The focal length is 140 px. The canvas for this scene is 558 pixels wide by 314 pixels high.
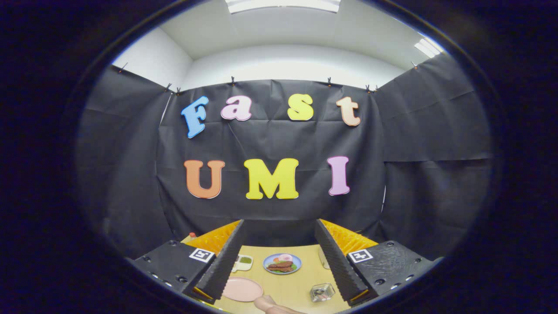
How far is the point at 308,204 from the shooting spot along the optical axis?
87.7cm

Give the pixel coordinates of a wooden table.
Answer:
(297,284)

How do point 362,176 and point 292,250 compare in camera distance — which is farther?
point 362,176

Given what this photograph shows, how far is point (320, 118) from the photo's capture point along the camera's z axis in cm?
94.0

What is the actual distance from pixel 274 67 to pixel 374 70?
3.855 ft

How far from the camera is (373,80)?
3.263 ft

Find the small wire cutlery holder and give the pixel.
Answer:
[321, 292]

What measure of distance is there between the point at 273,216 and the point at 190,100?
1.23 metres

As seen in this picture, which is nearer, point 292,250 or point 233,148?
point 292,250

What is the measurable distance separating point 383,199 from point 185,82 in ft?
7.21

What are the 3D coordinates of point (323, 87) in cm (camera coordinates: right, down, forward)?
(33.1, -67.2, 97.0)

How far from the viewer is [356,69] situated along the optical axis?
1014 millimetres

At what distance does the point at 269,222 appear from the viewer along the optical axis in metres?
0.86

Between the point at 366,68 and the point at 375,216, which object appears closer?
the point at 375,216

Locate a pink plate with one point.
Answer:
(241, 289)

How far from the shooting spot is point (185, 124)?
0.89m

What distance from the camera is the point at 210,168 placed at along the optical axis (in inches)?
34.25

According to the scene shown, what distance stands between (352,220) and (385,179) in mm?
436

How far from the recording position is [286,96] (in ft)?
3.10

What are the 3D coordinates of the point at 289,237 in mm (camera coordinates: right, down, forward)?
(43, 632, 850)
